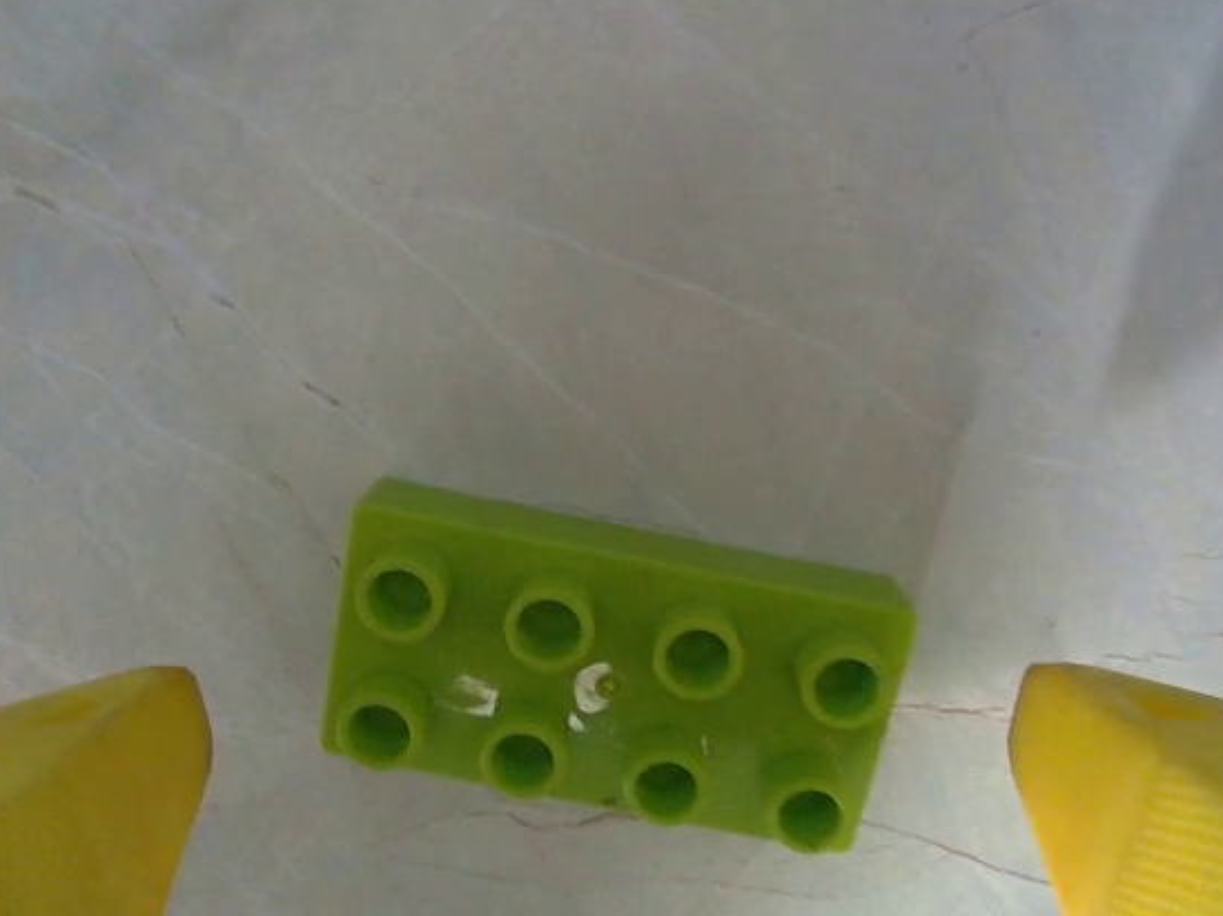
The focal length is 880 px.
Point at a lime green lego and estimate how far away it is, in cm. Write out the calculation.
Location: (660, 676)
Edges: (588, 803), (642, 532)
Size in pixels = sqrt((642 - 588)^2 + (803 - 532)^2) = 276 px
Real size: about 3.1 cm
Depth = focal length * real size / size in pixels = 880 * 3.1 / 276 = 9.9 cm
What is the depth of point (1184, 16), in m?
0.091
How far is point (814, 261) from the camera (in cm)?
9.7
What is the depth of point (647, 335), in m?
0.099
